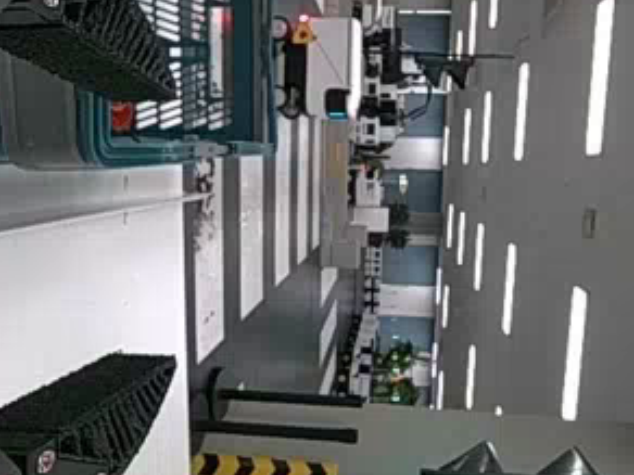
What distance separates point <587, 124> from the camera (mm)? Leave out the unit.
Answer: 3962
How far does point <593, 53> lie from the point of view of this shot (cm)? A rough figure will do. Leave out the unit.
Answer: 388
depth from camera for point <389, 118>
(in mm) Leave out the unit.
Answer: 9365
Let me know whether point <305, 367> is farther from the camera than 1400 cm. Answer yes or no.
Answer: no
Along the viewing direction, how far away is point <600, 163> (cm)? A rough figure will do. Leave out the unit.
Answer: 367
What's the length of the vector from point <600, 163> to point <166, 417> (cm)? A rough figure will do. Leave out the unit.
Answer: 403
